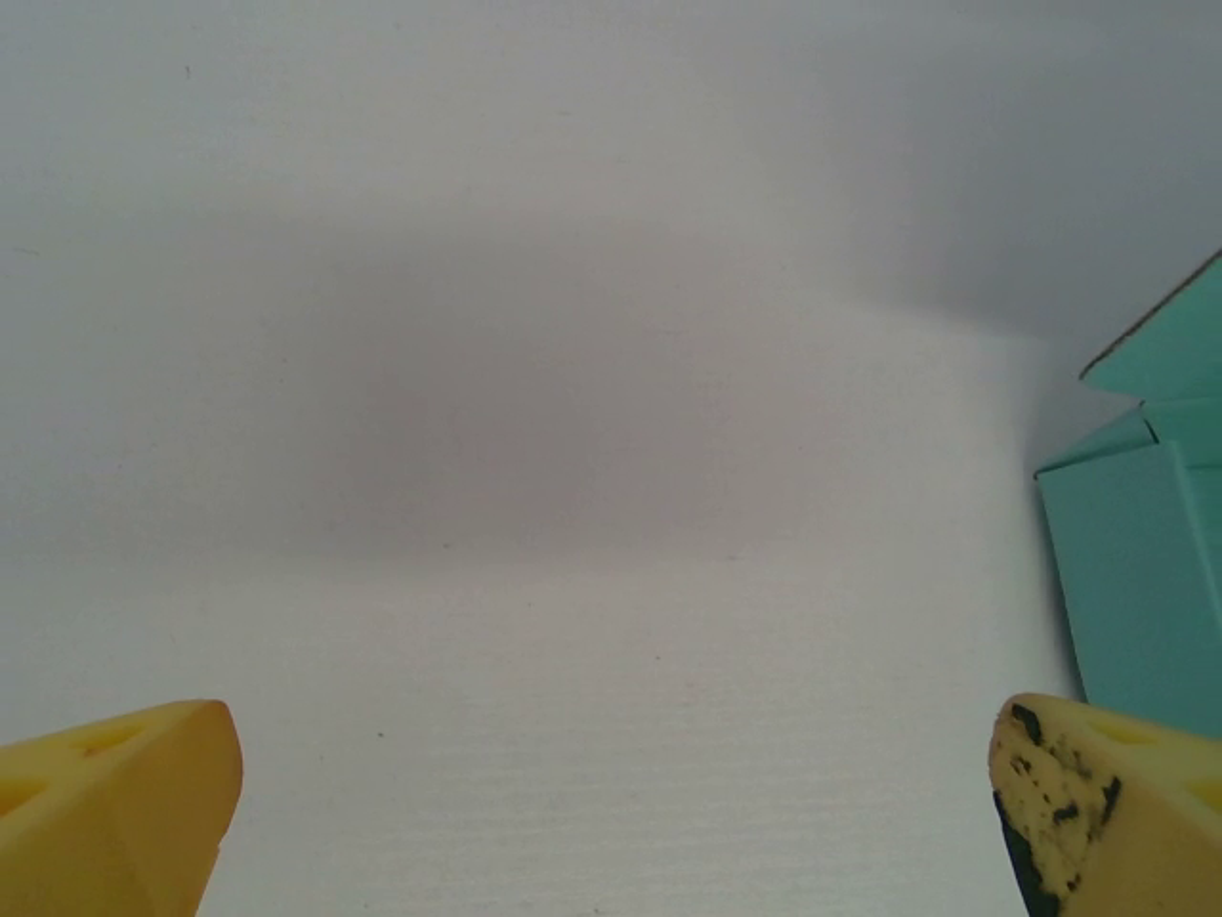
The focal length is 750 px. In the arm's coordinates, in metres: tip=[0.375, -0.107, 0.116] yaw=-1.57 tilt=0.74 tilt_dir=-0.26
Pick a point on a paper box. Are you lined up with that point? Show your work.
Paper box: at (1131, 495)
Going straight down, the gripper lands at: (527, 694)
Error right in the image: about 0.155 m
Error up in the image: about 0.050 m
Image right, in the arm's axes = (cos(yaw), sin(yaw)) = (cos(-1.57), sin(-1.57)) = (0.001, -1.000)
Image up, in the arm's axes = (-sin(yaw), cos(yaw)) = (1.000, 0.001)
Move = error right * image right + error up * image up = 0.155 * (0.001, -1.000) + 0.050 * (1.000, 0.001) = (0.050, -0.155) m
Target = tip + move = (0.375, -0.107) + (0.050, -0.155) = (0.425, -0.262) m
Distance to move = sqrt(0.050^2 + (-0.155)^2) = 0.163 m
Lined up (within 0.02 m)? 0.163 >= 0.02, so no
